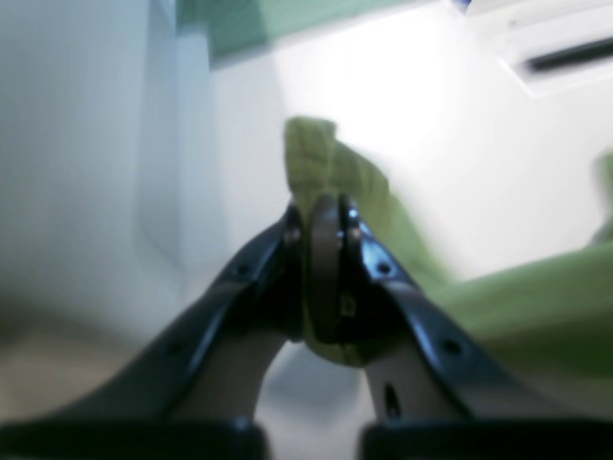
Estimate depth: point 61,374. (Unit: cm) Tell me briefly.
37.4cm, roughly.

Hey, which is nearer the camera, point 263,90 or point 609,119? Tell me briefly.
It's point 609,119.

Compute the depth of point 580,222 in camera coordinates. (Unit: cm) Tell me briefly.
I'd estimate 33.1cm.

